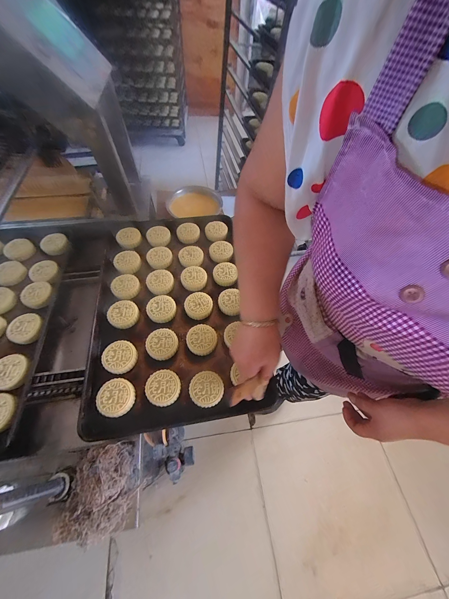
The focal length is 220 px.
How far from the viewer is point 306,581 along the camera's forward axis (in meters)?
0.81

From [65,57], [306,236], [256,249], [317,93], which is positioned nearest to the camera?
[317,93]

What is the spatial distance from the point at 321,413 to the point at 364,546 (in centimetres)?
46.9

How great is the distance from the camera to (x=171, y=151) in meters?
2.43

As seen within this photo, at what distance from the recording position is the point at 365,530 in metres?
0.91

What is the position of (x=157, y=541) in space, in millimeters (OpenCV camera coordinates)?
(-252, 907, 843)

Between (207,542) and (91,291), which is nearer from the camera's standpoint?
(91,291)

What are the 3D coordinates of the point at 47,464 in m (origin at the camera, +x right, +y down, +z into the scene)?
(-0.352, 0.329, 0.448)

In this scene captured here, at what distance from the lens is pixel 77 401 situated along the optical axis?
49.5 centimetres

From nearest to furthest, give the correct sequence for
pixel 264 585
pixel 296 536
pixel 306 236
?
pixel 306 236 → pixel 264 585 → pixel 296 536

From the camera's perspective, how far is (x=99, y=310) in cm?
57.2

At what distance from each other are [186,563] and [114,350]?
0.92 metres

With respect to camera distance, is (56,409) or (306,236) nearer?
(306,236)

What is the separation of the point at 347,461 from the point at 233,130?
2050 mm

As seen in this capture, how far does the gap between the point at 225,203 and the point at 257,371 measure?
0.95m

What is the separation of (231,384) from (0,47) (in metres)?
0.88

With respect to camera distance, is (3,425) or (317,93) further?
(3,425)

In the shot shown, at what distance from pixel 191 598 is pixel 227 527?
0.21 m

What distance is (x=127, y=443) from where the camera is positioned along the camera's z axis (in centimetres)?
45.5

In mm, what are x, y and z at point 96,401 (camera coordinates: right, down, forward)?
(-258, 205, 452)

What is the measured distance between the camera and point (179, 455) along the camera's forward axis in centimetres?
70.2

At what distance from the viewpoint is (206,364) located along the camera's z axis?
52.3cm

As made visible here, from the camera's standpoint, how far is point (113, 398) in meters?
0.45
